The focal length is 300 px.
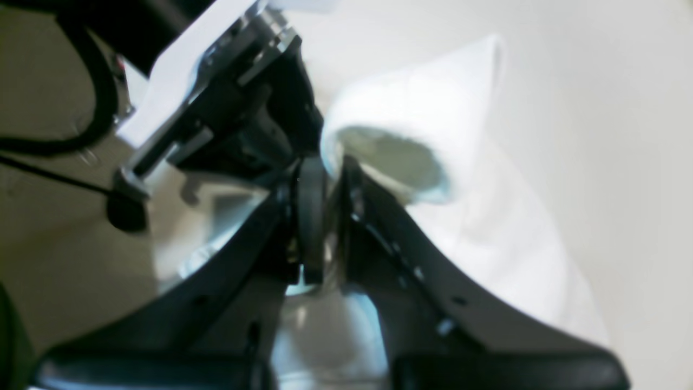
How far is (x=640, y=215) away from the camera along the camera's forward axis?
197 millimetres

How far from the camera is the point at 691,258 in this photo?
0.637ft

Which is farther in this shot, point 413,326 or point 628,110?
point 628,110

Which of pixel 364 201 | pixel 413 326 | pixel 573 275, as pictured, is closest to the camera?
pixel 413 326

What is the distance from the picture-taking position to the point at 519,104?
0.680ft

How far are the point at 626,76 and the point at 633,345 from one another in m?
0.186

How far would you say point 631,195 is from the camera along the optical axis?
0.199 metres

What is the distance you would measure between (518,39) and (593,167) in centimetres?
10.5

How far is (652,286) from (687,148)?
10.2 centimetres

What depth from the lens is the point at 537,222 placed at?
0.191m

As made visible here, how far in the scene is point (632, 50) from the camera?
216 mm

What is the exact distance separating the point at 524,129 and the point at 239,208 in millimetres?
200

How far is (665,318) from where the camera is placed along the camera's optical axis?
0.620 feet

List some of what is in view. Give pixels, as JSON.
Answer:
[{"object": "t-shirt", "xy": [460, 162]}]

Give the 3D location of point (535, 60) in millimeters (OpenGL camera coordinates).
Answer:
(136, 97, -213)

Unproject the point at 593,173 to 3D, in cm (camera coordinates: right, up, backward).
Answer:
(16.8, 1.5, -20.1)

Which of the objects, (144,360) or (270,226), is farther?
(270,226)

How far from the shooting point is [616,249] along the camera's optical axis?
7.65 inches
